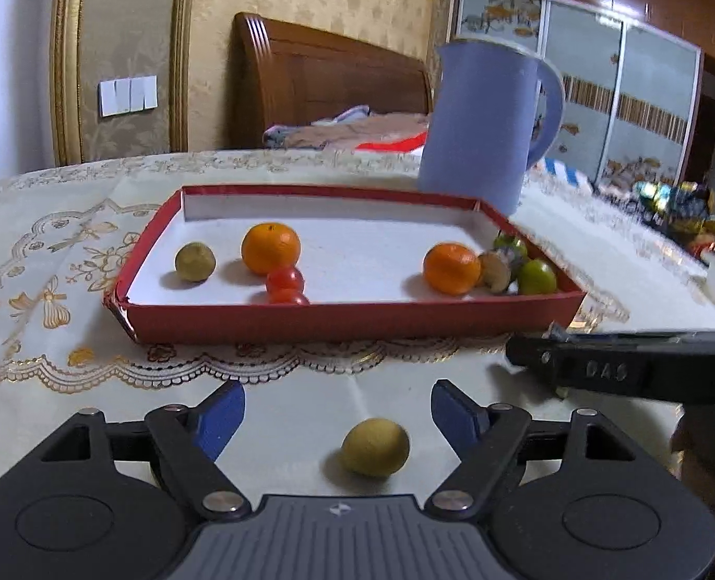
The range offset of pixel [650, 239] beyond pixel [409, 424] is 0.360 m.
The estimated depth of pixel [360, 1] from the camera is 1.541 m.
The distance between the lens and pixel [144, 75] is 0.772 m.
In the real scene, pixel [360, 1] and pixel [252, 283] are separated by 1.906 m, point to point.
